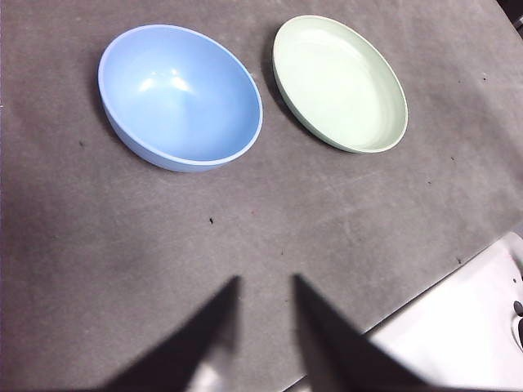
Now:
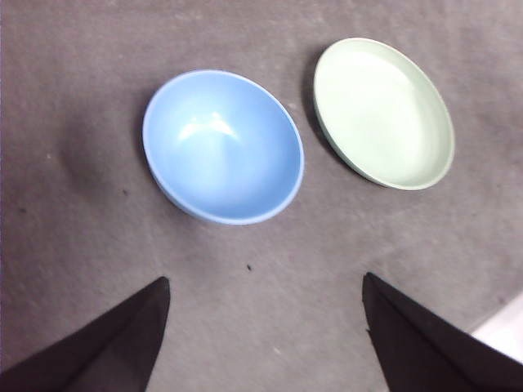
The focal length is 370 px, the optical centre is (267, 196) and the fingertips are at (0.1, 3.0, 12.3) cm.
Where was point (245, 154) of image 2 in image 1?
[205, 110]
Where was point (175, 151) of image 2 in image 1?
[135, 101]
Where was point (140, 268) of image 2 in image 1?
[96, 215]
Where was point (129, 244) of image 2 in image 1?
[85, 193]
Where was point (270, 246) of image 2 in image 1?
[233, 201]
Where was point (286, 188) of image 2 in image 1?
[246, 138]
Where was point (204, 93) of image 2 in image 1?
[162, 48]
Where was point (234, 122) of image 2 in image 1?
[194, 79]
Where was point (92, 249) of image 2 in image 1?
[46, 196]
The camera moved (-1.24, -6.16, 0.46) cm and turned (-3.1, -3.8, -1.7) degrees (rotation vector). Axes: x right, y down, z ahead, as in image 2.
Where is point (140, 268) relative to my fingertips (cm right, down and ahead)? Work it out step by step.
In image 1: (96, 215)
Lens distortion: small
Corrected for the turn = (96, 215) rotated by (3.1, 3.8, 1.7) degrees = (125, 190)
Shift in y = 190 − 268 = -78 px
Pixels from centre = 190 − 196 = -6 px
Depth = (focal length × move down − pixels from centre × move ahead) ÷ shift = (370 × (-6.16) − (-6) × 0.46) ÷ (-78) = (-2279.2 − (-2.76)) ÷ (-78) = -2276.44 ÷ (-78) = 29.2 cm
Right of the camera = (x − centre x) × depth ÷ focal length = (140 − 267) × 29.2 ÷ 370 = -10.0 cm
Down from the camera = (y − centre y) × depth ÷ focal length = (268 − 196) × 29.2 ÷ 370 = 5.7 cm
From the fingertips = (right, down, depth) − fingertips = (-10.0, 5.7, 29.2) − (0.1, 3.0, 12.3) = (-10.1, 2.7, 16.9) cm
Would closing now pinch that exact spot? no
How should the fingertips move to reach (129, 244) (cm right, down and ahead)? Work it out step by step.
In image 1: (85, 193)
Lens distortion: small
Corrected for the turn = (85, 193) rotated by (3.1, 3.8, 1.7) degrees = (115, 168)
Shift in y = 168 − 244 = -76 px
Pixels from centre = 168 − 196 = -28 px
Depth = (focal length × move down − pixels from centre × move ahead) ÷ shift = (370 × (-6.16) − (-28) × 0.46) ÷ (-76) = (-2279.2 − (-12.88)) ÷ (-76) = -2266.32 ÷ (-76) = 29.8 cm
Right of the camera = (x − centre x) × depth ÷ focal length = (129 − 267) × 29.8 ÷ 370 = -11.1 cm
Down from the camera = (y − centre y) × depth ÷ focal length = (244 − 196) × 29.8 ÷ 370 = 3.9 cm
From the fingertips = (right, down, depth) − fingertips = (-11.1, 3.9, 29.8) − (0.1, 3.0, 12.3) = (-11.2, 0.9, 17.5) cm
Would closing now pinch that exact spot? no
